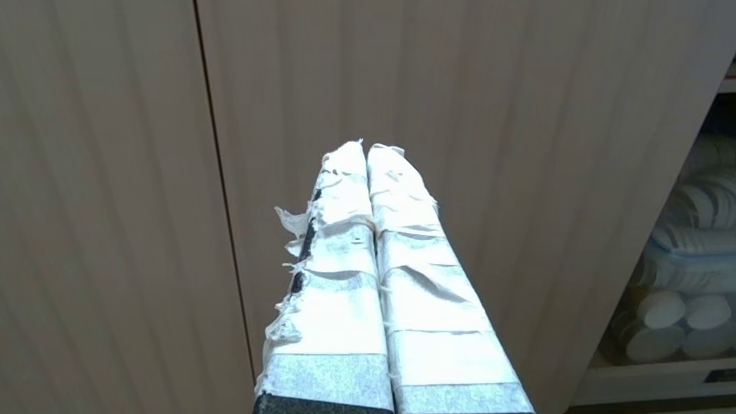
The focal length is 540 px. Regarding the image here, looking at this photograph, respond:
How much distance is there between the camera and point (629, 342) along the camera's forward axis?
0.814m

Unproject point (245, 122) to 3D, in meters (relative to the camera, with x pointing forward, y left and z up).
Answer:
(0.426, 0.099, 0.067)

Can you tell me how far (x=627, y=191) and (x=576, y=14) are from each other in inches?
7.74

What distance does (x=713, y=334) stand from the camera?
0.818m

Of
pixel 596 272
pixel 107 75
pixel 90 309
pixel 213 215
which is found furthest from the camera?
pixel 596 272

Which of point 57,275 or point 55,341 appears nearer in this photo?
point 57,275

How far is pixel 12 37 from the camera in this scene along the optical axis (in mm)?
358

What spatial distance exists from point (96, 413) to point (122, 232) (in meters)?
0.319

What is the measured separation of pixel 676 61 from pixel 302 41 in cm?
29.7

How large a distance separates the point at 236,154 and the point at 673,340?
70.0cm

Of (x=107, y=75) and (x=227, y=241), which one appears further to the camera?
(x=227, y=241)

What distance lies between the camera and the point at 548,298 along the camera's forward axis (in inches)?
24.49

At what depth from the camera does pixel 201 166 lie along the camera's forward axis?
0.446m

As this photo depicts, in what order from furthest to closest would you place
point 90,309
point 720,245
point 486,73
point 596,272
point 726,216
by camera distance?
point 726,216 > point 720,245 > point 596,272 > point 90,309 > point 486,73

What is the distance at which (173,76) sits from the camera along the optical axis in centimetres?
39.2

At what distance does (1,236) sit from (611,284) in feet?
2.029

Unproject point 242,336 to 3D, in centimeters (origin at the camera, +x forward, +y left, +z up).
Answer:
(59.4, 14.1, -14.4)

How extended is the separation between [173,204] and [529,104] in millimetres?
314

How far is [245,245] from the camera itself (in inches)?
20.05

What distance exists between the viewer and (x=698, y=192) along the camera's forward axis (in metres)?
0.804

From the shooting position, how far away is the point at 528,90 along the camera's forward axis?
17.60 inches

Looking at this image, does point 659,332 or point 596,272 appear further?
point 659,332

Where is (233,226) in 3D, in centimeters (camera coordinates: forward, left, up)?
(49.2, 12.4, -1.8)
